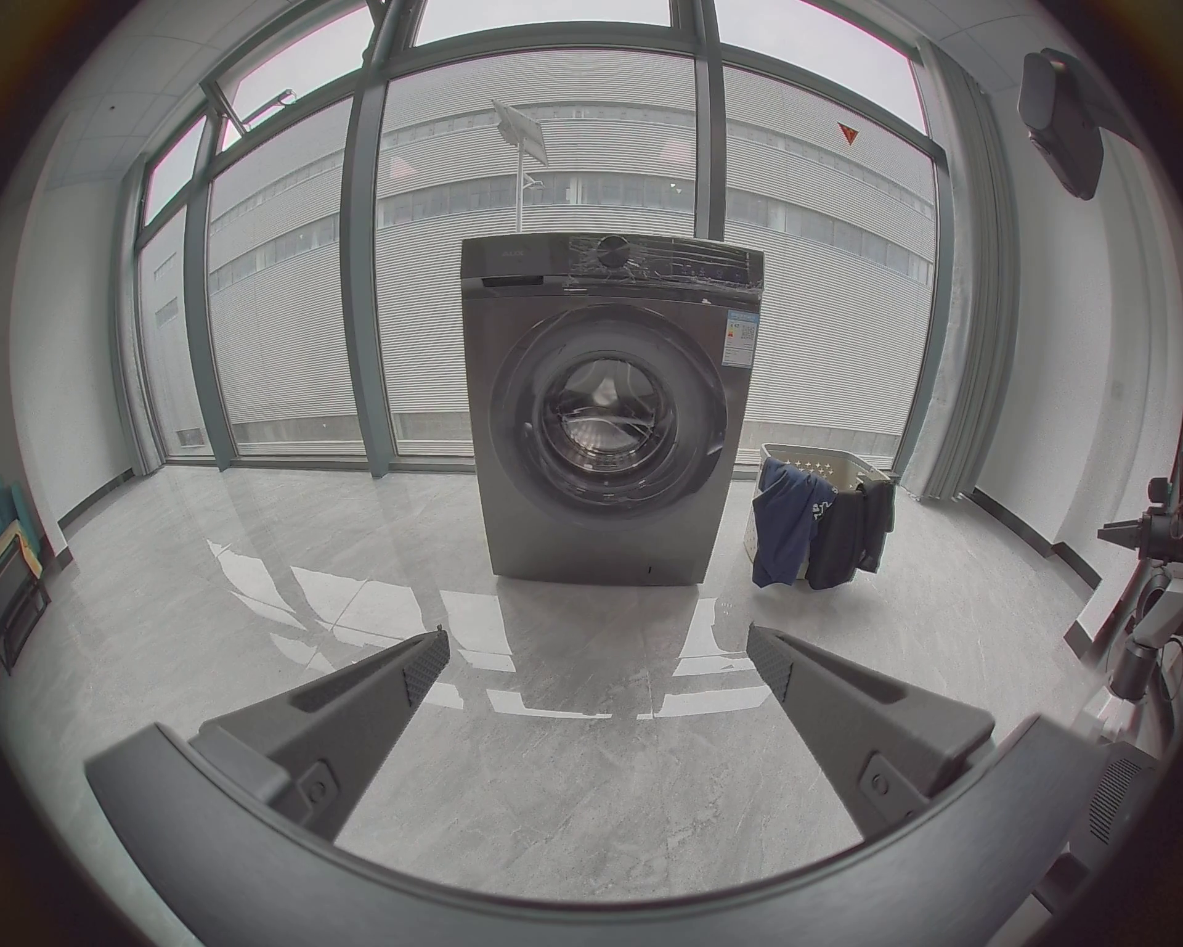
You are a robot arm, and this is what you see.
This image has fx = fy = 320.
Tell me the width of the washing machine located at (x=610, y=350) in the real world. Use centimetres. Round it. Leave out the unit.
59
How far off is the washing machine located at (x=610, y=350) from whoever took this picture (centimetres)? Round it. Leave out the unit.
58
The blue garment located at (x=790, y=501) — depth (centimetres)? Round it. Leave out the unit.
72
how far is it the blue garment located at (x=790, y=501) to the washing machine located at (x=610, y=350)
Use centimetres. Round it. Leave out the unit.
57
